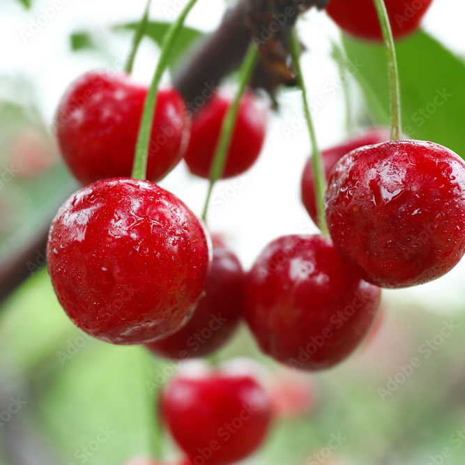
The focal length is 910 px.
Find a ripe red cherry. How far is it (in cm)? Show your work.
Position in the image: (127, 260)
Edge pixels: (84, 187), (171, 332)
Size in pixels = √((171 − 84)² + (332 − 187)²) = 169 px
Physical size ≈ 2.0 cm
Distance from the camera = focal length × physical size ÷ size in pixels = 910 × 2.0 ÷ 169 = 10.8 cm
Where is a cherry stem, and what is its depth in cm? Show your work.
Position in the image: (313, 141)
Edge pixels: (294, 28), (328, 235)
Size in pixels = √((328 − 294)² + (235 − 28)²) = 210 px
Physical size ≈ 2.9 cm
Distance from the camera = focal length × physical size ÷ size in pixels = 910 × 2.9 ÷ 210 = 12.6 cm
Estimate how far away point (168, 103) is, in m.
0.124
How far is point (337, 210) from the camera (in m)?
0.109
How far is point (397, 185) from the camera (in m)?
0.105
